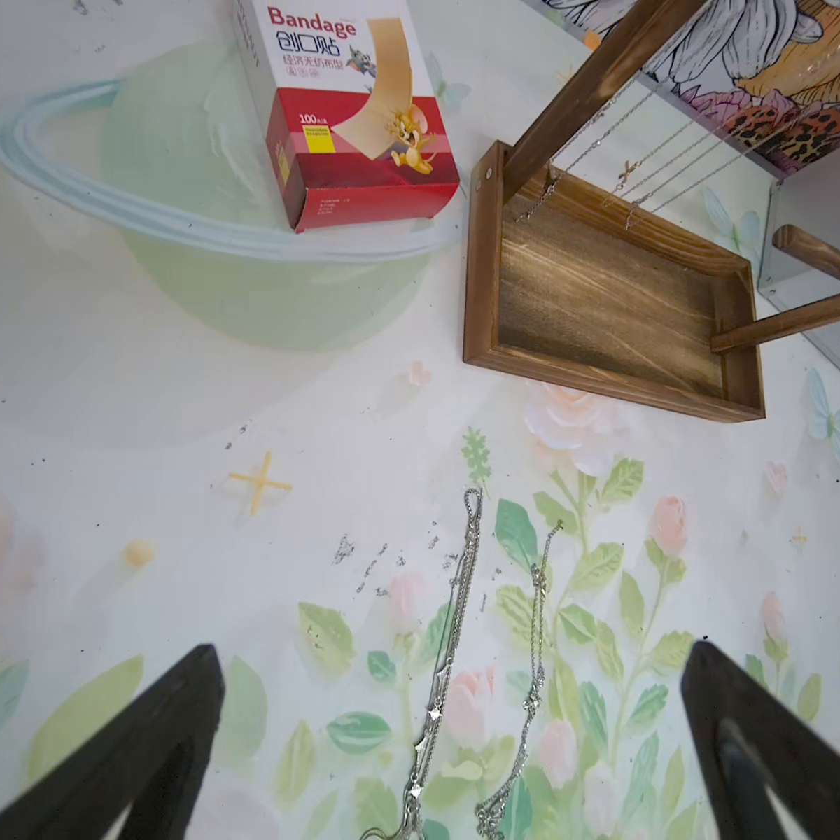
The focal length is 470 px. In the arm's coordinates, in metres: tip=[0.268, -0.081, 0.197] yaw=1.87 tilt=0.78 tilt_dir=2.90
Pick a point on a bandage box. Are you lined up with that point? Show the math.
Bandage box: at (340, 82)
Going straight down, the gripper lands at: (302, 559)
Offset right in the image ≈ 0.002 m
Offset up in the image ≈ 0.257 m
Image right, in the arm's axes = (cos(yaw), sin(yaw)) = (cos(1.87), sin(1.87)) = (-0.295, 0.956)
Image up, in the arm's axes = (-sin(yaw), cos(yaw)) = (-0.956, -0.295)
Move = offset right × image right + offset up × image up = 0.002 × (-0.295, 0.956) + 0.257 × (-0.956, -0.295) = (-0.246, -0.074) m
Target = tip + move = (0.268, -0.081) + (-0.246, -0.074) = (0.022, -0.155) m
Distance to move = √((-0.246)² + (-0.074)²) = 0.257 m
Lined up (within 0.02 m)? 0.257 ≥ 0.02, so no
